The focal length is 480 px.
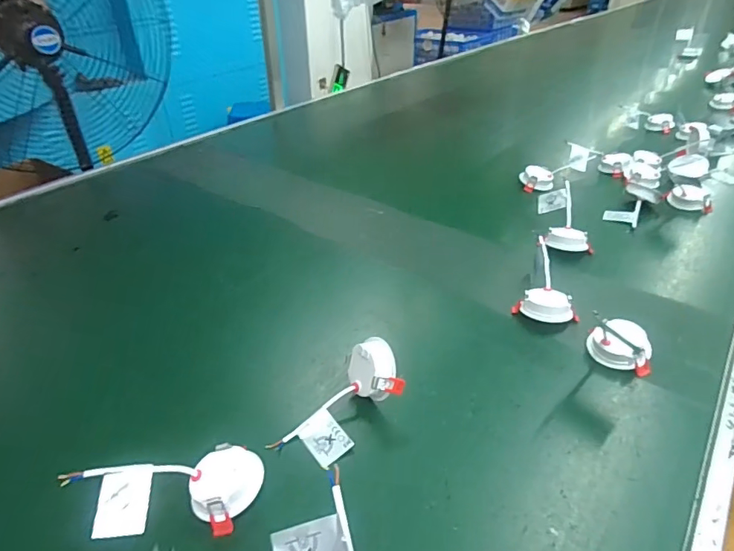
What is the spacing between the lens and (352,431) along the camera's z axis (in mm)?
540

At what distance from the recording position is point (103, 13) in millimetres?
1968

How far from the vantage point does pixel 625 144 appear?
1.355m

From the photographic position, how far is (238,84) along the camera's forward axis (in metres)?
2.446

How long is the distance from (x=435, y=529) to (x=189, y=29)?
2.386 m

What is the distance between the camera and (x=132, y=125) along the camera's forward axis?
2179 mm

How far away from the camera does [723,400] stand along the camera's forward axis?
556 mm

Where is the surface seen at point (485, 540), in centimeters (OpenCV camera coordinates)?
(10.9, 24.3, 44.1)

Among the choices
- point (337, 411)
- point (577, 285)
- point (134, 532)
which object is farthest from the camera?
point (577, 285)

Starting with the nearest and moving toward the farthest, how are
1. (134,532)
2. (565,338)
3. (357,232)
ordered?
(134,532) < (565,338) < (357,232)

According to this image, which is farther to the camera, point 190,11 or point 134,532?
point 190,11

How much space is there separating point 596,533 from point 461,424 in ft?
0.532

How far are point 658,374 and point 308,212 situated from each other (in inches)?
25.63

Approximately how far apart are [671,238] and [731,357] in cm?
32.3

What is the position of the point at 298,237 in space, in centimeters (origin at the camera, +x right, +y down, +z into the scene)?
(-12.7, -7.1, 89.6)

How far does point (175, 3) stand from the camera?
212.4 centimetres

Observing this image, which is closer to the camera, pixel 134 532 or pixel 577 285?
pixel 134 532

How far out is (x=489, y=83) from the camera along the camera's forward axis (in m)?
2.405

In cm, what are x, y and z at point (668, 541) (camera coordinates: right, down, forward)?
(27.0, 23.8, 43.0)

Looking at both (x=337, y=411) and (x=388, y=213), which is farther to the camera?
(x=388, y=213)

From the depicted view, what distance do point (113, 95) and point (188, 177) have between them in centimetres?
134.7

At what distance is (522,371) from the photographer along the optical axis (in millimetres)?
615

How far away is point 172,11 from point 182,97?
0.357 meters
